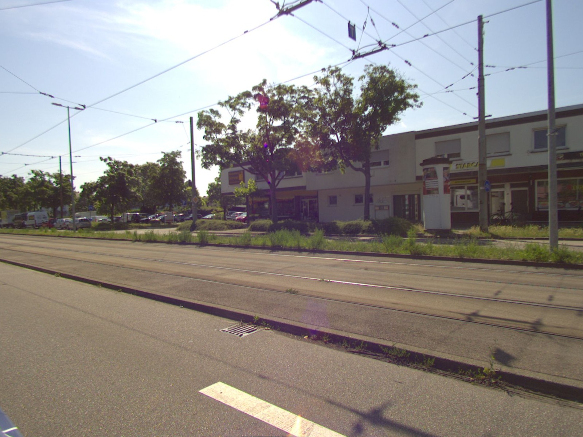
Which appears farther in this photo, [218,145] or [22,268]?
[218,145]

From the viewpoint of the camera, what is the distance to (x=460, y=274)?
325 inches

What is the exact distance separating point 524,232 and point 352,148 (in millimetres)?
9743

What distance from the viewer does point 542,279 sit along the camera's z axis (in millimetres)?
7448

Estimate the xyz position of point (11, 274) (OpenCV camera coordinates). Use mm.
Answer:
(-8196, 1598, 10139)

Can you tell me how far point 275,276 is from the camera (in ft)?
27.9

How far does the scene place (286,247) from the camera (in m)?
13.6

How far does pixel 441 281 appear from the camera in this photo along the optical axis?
296 inches

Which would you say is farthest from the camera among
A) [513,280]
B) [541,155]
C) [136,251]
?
[541,155]

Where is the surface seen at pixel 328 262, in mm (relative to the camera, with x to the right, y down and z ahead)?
(1049, 1240, 10649)

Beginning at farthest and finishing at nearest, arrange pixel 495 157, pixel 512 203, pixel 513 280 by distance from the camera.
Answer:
1. pixel 512 203
2. pixel 495 157
3. pixel 513 280

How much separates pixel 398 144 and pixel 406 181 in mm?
2868

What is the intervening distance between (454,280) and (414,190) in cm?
2379

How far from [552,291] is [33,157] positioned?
27.4m

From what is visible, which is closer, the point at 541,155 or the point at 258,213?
the point at 541,155

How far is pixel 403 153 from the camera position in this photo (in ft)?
93.2

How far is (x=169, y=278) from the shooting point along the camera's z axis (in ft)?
28.2

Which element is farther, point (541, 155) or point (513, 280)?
point (541, 155)

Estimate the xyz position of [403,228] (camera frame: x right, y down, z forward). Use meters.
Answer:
(6.36, 0.55, 21.30)

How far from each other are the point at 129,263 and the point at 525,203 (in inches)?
1034

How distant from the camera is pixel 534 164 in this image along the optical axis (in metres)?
23.6

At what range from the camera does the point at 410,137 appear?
28.0 metres

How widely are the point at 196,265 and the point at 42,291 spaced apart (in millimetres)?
4074
